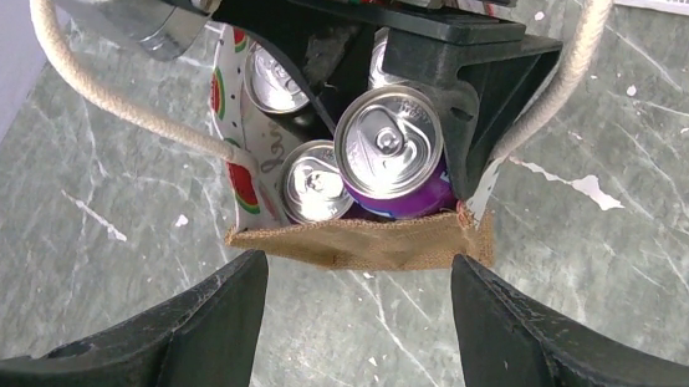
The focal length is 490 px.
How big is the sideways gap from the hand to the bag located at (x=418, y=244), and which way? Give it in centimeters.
Right: 3.2 cm
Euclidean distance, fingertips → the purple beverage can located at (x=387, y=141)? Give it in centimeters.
About 8.8 cm
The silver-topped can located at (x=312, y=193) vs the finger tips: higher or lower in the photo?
Higher
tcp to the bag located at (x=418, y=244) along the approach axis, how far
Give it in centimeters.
About 9.4 cm
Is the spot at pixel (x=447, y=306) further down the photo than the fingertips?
Yes
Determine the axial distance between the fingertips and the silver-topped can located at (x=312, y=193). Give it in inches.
About 4.5 in
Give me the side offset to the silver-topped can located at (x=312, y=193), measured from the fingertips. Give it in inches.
Left: 1.3 in
